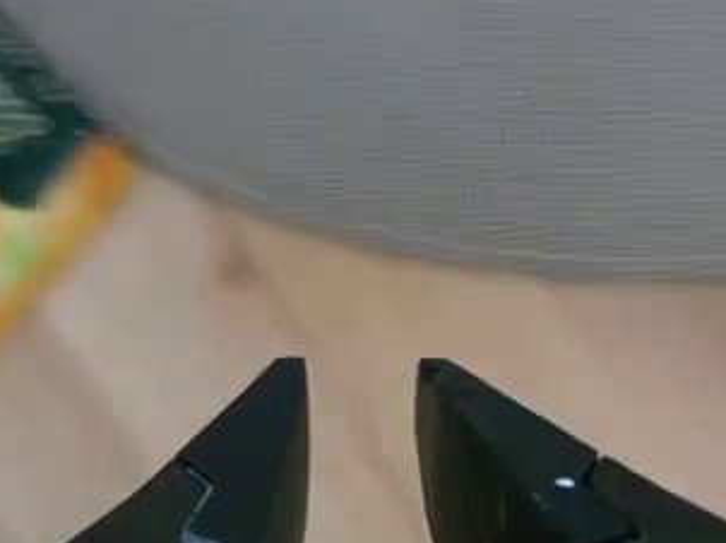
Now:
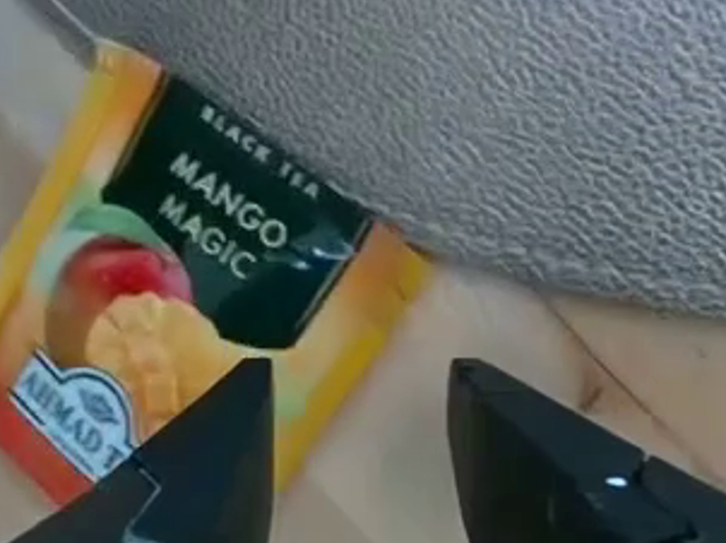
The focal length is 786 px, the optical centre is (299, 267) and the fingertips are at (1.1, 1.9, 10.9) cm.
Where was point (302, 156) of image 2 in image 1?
[50, 66]
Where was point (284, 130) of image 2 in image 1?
[38, 44]
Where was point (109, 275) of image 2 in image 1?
out of view
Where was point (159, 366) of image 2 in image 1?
out of view
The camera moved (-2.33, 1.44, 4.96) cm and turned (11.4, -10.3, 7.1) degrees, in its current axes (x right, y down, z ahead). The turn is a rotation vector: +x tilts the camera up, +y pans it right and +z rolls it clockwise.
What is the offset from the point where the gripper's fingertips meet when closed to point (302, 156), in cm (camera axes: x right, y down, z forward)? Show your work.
In image 1: (50, 66)
Lens distortion: small
Without the rotation = (50, 66) rotated by (-11.4, 10.3, -7.1) degrees = (191, 253)
Shift in x = 191 − 302 = -111 px
Pixels from centre = 191 − 299 = -108 px
Depth = (focal length × move right − pixels from centre × move ahead) ÷ shift = (786 × (-2.33) − (-108) × 4.96) ÷ (-111) = (-1831.38 − (-535.68)) ÷ (-111) = -1295.7 ÷ (-111) = 11.7 cm
Right of the camera = (x − centre x) × depth ÷ focal length = (302 − 299) × 11.7 ÷ 786 = 0.0 cm
Down from the camera = (y − centre y) × depth ÷ focal length = (156 − 267) × 11.7 ÷ 786 = -1.7 cm
From the fingertips = (right, down, depth) − fingertips = (0.0, -1.7, 11.7) − (1.1, 1.9, 10.9) = (-1.1, -3.6, 0.8) cm
Between the fingers? no
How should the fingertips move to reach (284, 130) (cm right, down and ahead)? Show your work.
In image 1: (38, 44)
Lens distortion: small
Without the rotation = (38, 44) rotated by (-11.4, 10.3, -7.1) degrees = (179, 235)
Shift in x = 179 − 284 = -105 px
Pixels from centre = 179 − 299 = -120 px
Depth = (focal length × move right − pixels from centre × move ahead) ÷ shift = (786 × (-2.33) − (-120) × 4.96) ÷ (-105) = (-1831.38 − (-595.2)) ÷ (-105) = -1236.18 ÷ (-105) = 11.8 cm
Right of the camera = (x − centre x) × depth ÷ focal length = (284 − 299) × 11.8 ÷ 786 = -0.2 cm
Down from the camera = (y − centre y) × depth ÷ focal length = (130 − 267) × 11.8 ÷ 786 = -2.1 cm
From the fingertips = (right, down, depth) − fingertips = (-0.2, -2.1, 11.8) − (1.1, 1.9, 10.9) = (-1.3, -4.0, 0.9) cm
Between the fingers? no
